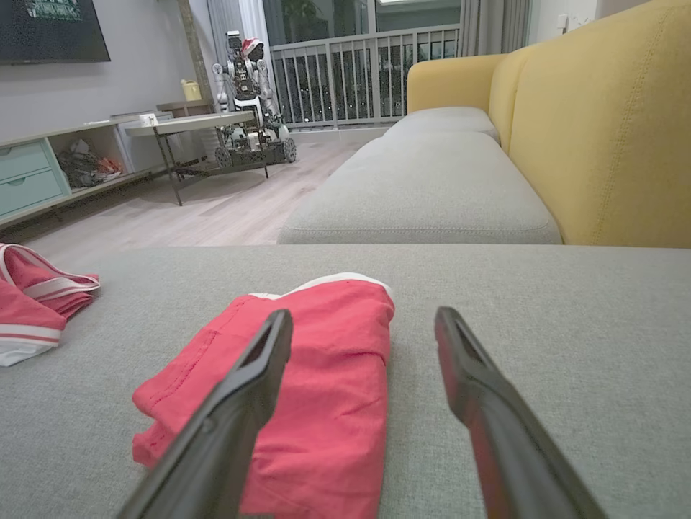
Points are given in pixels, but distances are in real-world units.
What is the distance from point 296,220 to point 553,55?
0.802 m

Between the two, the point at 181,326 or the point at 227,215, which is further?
the point at 227,215

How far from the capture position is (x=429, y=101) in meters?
2.757

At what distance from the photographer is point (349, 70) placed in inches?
154.33

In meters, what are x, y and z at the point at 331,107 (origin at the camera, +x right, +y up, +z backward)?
(-0.154, 1.694, -4.136)

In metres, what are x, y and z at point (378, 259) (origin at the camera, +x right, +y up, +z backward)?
(0.043, -0.001, -0.452)

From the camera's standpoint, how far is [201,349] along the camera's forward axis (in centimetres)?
26.2

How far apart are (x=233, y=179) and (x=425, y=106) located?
1.570 metres

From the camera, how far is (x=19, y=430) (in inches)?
10.46

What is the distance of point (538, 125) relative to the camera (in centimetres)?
97.7

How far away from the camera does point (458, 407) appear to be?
0.273 feet

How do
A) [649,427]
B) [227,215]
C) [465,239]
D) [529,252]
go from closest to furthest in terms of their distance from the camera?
1. [649,427]
2. [529,252]
3. [465,239]
4. [227,215]

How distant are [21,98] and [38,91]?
0.412ft

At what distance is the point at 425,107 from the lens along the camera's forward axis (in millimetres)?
2782

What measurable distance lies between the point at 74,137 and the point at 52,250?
1062 mm

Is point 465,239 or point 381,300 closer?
point 381,300

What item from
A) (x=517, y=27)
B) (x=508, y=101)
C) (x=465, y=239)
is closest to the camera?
(x=465, y=239)

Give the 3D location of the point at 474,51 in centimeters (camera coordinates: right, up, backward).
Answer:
(117.5, 188.4, -330.9)

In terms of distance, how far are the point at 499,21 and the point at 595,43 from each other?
316.5cm

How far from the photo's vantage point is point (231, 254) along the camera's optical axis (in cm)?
53.0

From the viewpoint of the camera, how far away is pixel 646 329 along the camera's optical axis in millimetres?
278

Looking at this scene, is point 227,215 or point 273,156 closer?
point 227,215

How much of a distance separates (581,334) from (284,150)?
3.155 meters
